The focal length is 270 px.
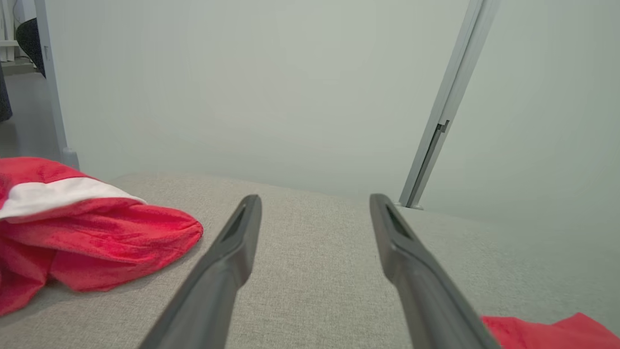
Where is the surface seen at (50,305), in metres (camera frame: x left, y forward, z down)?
(0.223, 0.230, 0.112)

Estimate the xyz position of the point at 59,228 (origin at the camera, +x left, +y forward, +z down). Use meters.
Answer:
(0.200, 0.218, 0.043)

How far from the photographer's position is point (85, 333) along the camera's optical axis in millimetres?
213

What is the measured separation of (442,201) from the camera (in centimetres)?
82.2

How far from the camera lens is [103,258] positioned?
23.0 cm

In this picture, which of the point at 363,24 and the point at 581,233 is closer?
the point at 363,24

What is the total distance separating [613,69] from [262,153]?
3.062ft

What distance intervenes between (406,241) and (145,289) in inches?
10.60

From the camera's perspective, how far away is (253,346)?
22.1 centimetres

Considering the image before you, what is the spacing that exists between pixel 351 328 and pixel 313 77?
57.7cm

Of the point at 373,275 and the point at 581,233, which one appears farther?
the point at 581,233

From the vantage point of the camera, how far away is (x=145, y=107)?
0.718 metres

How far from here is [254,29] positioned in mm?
640

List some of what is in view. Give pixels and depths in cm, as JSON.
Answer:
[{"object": "crumpled garment", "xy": [76, 231], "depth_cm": 22.8}]

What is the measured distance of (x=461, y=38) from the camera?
0.635 meters

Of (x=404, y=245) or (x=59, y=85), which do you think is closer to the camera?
(x=404, y=245)

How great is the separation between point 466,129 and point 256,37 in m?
0.586

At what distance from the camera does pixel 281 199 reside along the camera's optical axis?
0.458 meters
